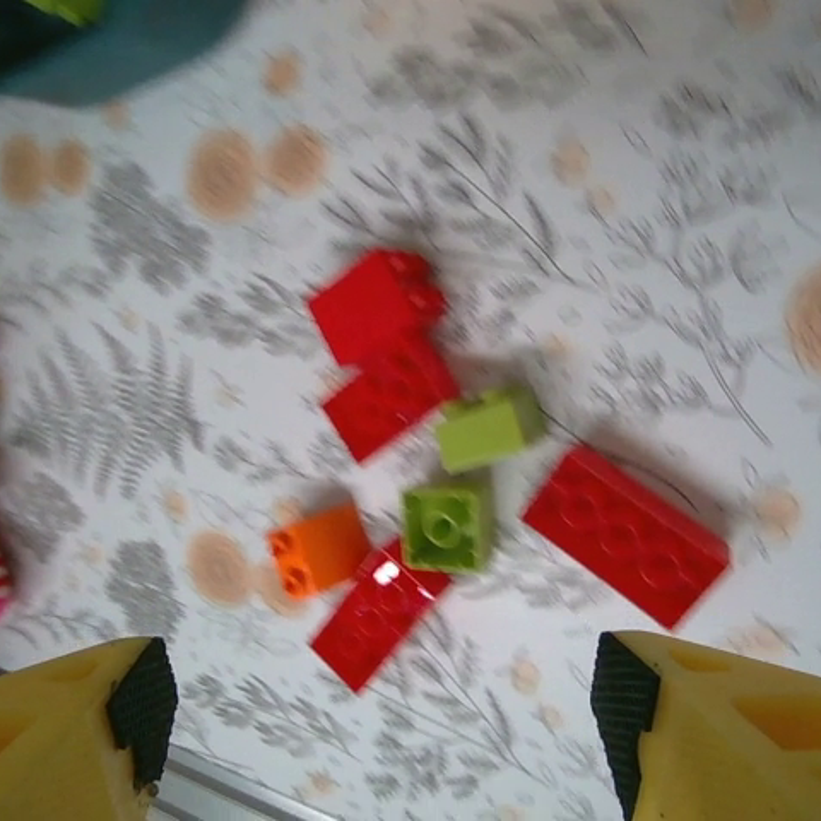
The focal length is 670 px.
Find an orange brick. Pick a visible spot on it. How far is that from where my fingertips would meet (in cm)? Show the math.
Where the fingertips would meet: at (384, 664), depth ≈ 9.3 cm
Orange brick: at (320, 551), depth ≈ 28.5 cm
Ahead = object depth - fingertip depth = 28.5 - 9.3 = 19.2 cm
Right of the fingertips ≈ -2.5 cm
Down from the fingertips ≈ 2.5 cm
Distance = √(ahead² + right² + down²) = √(19.2² + (-2.5)² + 2.5²) = 19.5 cm
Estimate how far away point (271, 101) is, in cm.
29.4
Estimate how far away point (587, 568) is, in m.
0.232
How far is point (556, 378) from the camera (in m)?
0.252
